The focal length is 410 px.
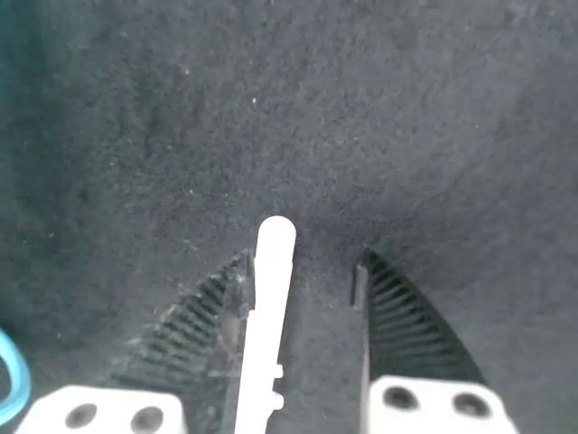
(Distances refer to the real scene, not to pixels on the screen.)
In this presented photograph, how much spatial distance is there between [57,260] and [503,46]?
0.513 feet

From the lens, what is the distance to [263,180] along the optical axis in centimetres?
12.9

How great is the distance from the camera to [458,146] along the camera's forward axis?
0.123m

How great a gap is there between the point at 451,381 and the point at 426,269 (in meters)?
0.059

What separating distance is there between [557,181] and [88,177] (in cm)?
14.8

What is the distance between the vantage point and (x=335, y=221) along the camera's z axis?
0.134 m

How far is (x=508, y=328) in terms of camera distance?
0.149 metres

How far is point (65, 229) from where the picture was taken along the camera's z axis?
0.138 m

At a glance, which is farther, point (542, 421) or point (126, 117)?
point (542, 421)

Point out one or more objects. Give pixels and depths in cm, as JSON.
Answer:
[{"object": "bare bench", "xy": [406, 109], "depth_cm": 12.0}]

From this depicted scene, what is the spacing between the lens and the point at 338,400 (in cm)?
16.6

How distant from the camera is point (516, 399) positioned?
0.536ft

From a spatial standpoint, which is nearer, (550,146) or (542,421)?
(550,146)

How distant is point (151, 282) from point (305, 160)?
70 millimetres

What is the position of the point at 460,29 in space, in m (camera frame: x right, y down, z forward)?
(0.044, -0.051, 0.111)

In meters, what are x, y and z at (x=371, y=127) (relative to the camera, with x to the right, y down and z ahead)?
(0.022, -0.027, 0.122)

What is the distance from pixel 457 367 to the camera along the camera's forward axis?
87 mm
